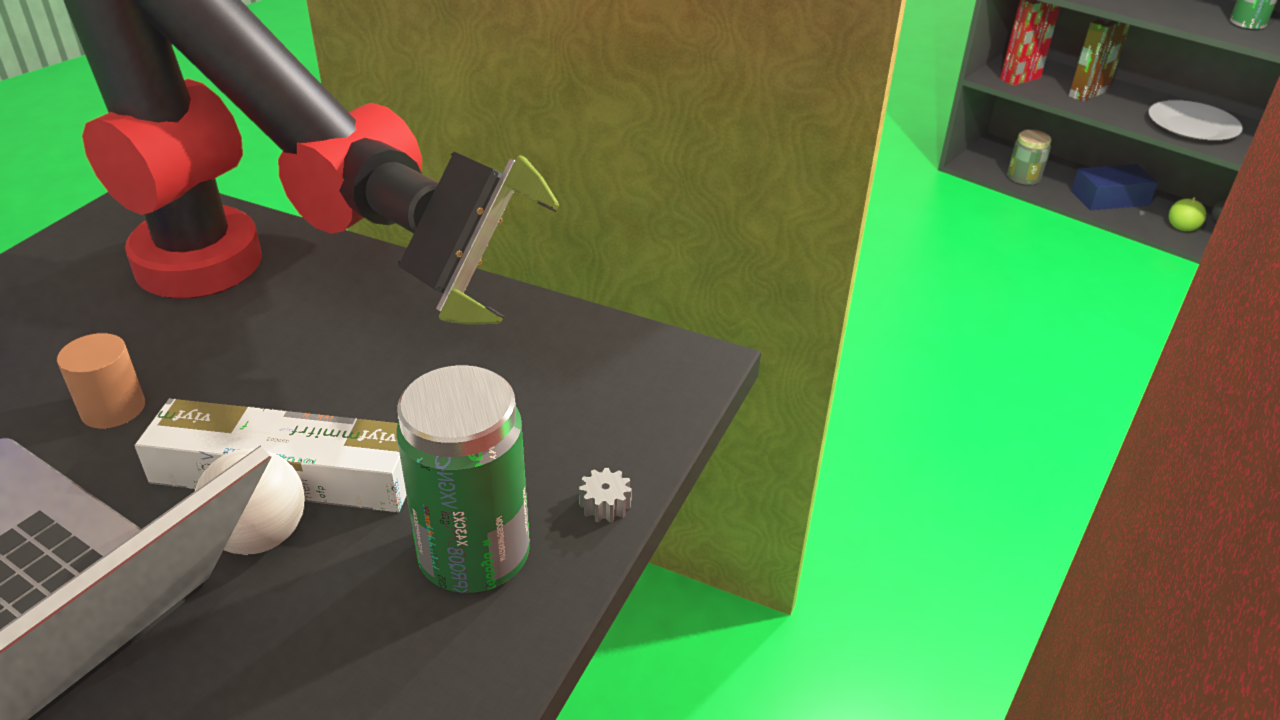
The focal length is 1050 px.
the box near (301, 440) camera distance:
0.706 m.
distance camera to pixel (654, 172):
1.153 m.
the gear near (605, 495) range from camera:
0.701 m.
